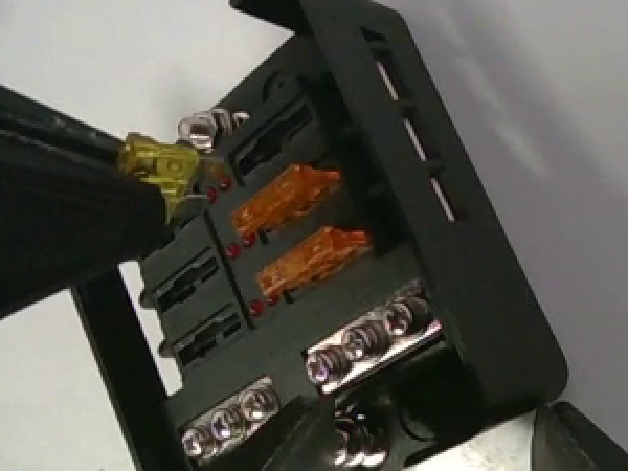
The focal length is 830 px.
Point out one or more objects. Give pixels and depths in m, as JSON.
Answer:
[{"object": "fuse box", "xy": [398, 187], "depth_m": 0.138}]

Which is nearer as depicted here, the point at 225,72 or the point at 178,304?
the point at 178,304

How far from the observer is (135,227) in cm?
14.9

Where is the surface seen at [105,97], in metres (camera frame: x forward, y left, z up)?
(0.235, 0.054, 0.036)

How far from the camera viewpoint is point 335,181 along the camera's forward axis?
0.489 ft

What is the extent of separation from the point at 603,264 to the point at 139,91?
13.4 centimetres

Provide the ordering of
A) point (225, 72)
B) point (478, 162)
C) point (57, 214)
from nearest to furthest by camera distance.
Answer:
point (57, 214) < point (478, 162) < point (225, 72)

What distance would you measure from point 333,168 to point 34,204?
49mm

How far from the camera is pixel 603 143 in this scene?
14.1cm

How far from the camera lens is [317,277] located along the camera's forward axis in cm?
15.1

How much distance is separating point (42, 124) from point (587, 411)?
10.3cm

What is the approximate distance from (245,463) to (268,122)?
0.07 metres

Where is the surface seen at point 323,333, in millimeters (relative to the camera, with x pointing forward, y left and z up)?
(149, -2, -18)

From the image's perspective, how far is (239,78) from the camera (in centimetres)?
20.1

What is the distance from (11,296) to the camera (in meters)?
0.14

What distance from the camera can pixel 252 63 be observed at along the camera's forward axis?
19.8 cm

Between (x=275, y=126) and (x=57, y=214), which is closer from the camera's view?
(x=57, y=214)

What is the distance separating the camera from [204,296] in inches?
6.65
